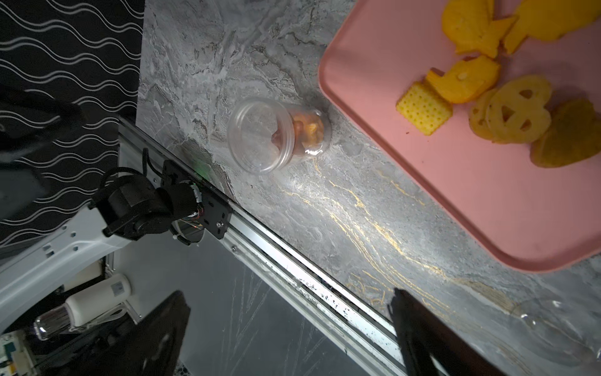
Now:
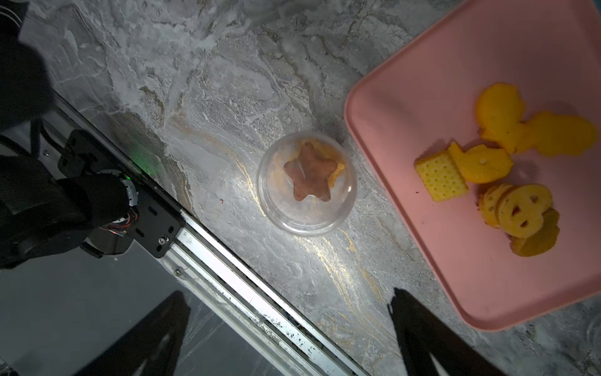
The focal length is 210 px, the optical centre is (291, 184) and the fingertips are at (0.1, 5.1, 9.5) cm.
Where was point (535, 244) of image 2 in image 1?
[565, 148]
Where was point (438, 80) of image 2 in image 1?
[398, 19]
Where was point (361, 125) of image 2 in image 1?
[337, 88]
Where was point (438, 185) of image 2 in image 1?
[422, 118]
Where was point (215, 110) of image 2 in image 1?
[235, 118]
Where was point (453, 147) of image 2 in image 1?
[429, 75]
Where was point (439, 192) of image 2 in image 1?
[425, 124]
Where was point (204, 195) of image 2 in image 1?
[240, 185]
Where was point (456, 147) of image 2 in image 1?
[432, 74]
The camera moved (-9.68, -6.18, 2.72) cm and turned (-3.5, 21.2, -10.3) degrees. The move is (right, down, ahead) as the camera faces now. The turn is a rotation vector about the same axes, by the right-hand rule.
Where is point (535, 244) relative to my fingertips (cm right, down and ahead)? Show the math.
Same point in image 1: (565, 148)
Lens distortion: small
With the camera's turn undone = (565, 148) rotated by (3.5, -21.2, 10.3) degrees = (422, 177)
Shift in x = 422 - 535 = -113 px
Pixels from centre = 422 - 291 = 131 px
Depth = (focal length · move right - pixels from centre · move ahead) / shift = (210 · (-9.68) - 131 · 2.72) / (-113) = (-2032.8 - 356.32) / (-113) = -2389.12 / (-113) = 21.1 cm
Right of the camera ≈ 24.6 cm
Down from the camera ≈ 5.7 cm
Offset = (right, down, depth) - fingertips = (24.6, 5.7, 21.1) - (0.1, 5.1, 9.5) = (24.5, 0.6, 11.6) cm
Between the fingers? no
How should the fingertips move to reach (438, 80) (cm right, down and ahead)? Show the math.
Same point in image 1: (398, 19)
Lens distortion: small
With the camera's turn undone = (398, 19) rotated by (3.5, -21.2, 10.3) degrees = (341, 34)
Shift in x = 341 - 438 = -97 px
Pixels from centre = 341 - 291 = 50 px
Depth = (focal length · move right - pixels from centre · move ahead) / shift = (210 · (-9.68) - 50 · 2.72) / (-97) = (-2032.8 - 136) / (-97) = -2168.8 / (-97) = 22.4 cm
Right of the camera ≈ 15.7 cm
Down from the camera ≈ -10.4 cm
Offset = (right, down, depth) - fingertips = (15.7, -10.4, 22.4) - (0.1, 5.1, 9.5) = (15.6, -15.5, 12.9) cm
Between the fingers? no
